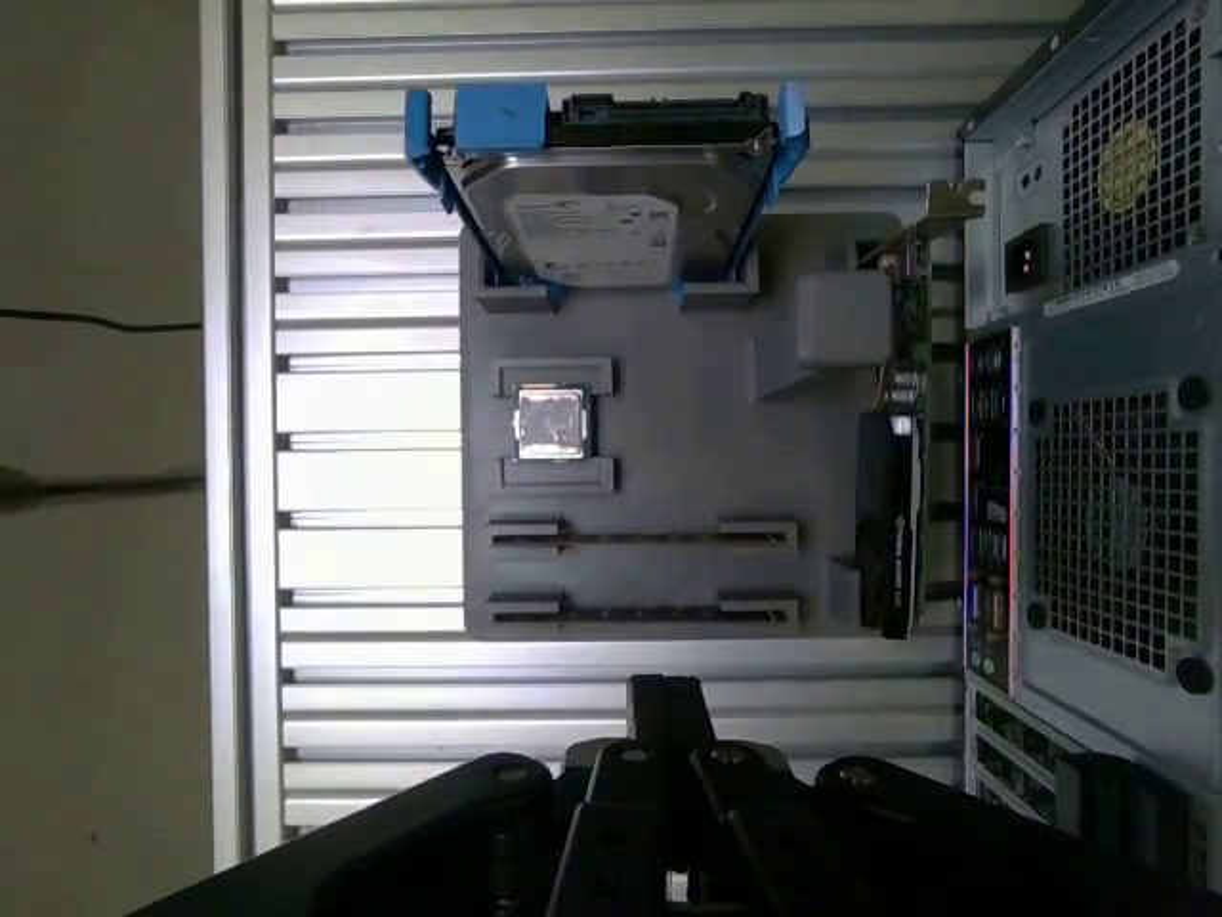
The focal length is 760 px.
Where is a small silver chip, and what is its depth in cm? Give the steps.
Position in the image: (548, 419)
Edges: (514, 424), (587, 424)
Span in pixels = 587 - 514 = 73 px
Physical span ≈ 3.4 cm
Depth = focal length · physical span / span in pixels = 760 · 3.4 / 73 = 35.4 cm
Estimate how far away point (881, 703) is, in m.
0.37
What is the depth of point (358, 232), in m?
0.38
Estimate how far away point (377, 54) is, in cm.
37.6
